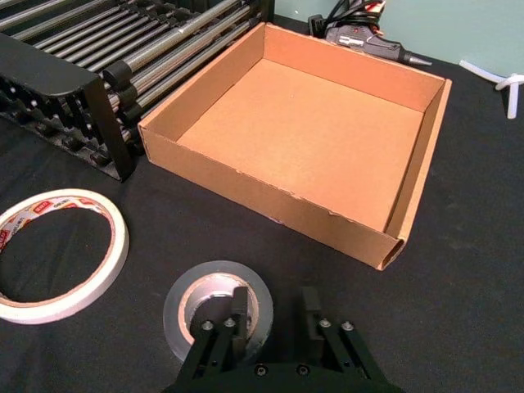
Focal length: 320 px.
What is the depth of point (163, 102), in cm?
25.3
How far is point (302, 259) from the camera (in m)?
0.220
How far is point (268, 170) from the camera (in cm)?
26.7
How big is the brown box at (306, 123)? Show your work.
Real span ≈ 20.2 cm
Edge pixels: (197, 72), (424, 180)
Span in the image = √((424 - 197)² + (180 - 72)²) = 251 px
